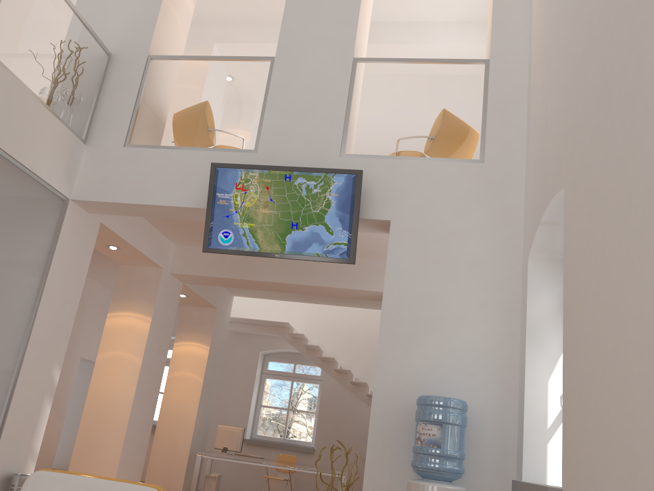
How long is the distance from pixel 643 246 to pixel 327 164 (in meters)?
3.77

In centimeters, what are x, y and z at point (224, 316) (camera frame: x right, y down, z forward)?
(-178, 124, 1043)

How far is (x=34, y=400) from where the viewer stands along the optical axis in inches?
219

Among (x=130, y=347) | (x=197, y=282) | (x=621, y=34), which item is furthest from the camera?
(x=197, y=282)

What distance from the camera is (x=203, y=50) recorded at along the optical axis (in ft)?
29.8

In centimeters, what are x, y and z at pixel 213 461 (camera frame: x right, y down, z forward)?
(-211, 400, 1108)

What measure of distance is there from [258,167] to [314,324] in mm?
6702

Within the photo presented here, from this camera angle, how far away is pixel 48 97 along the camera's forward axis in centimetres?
548

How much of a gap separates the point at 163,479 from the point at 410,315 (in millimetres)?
6136

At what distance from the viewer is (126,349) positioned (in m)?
7.66

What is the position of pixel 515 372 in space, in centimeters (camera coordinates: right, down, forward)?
(147, 99, 470)

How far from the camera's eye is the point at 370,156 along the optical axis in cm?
554

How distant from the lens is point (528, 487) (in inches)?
138

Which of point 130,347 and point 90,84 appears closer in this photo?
point 90,84

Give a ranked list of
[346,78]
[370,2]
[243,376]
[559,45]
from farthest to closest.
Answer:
[243,376] > [370,2] > [346,78] > [559,45]

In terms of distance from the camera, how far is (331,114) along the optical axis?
18.9 feet

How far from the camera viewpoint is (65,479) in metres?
3.81

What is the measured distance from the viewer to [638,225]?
6.88 ft

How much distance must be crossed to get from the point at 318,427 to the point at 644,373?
31.5 ft

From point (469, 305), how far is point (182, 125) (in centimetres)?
328

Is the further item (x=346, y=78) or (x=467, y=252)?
(x=346, y=78)

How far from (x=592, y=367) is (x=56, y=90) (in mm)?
5138

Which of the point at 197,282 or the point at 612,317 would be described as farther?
the point at 197,282
